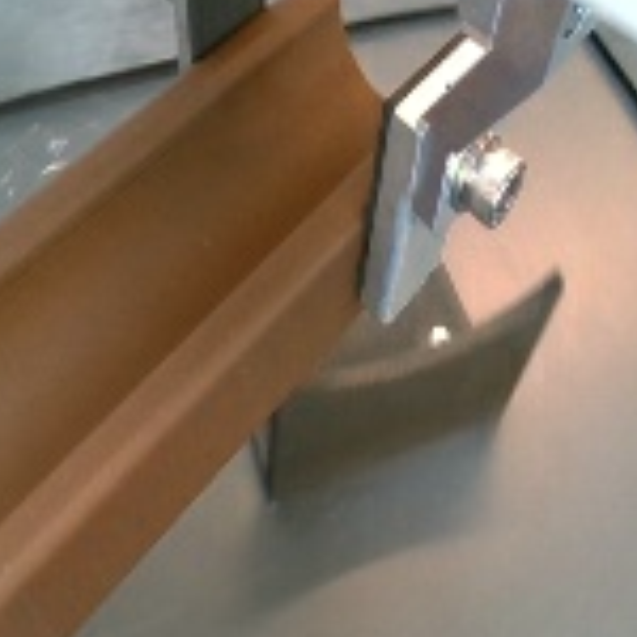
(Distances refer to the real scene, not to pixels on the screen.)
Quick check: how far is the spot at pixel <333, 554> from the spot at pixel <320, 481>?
2.6 centimeters
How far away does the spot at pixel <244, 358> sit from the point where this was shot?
12.4 centimeters
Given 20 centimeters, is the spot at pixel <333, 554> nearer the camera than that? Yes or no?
No
